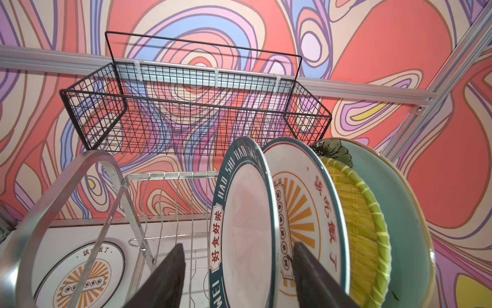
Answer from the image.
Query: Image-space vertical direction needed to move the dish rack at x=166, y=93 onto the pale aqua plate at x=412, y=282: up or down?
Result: down
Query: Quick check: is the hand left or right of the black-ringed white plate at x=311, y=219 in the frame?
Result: left
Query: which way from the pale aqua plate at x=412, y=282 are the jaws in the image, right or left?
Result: left
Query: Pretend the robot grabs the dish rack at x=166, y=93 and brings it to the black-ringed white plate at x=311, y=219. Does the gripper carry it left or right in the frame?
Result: right
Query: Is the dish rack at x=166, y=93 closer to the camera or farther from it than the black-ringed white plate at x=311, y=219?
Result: farther
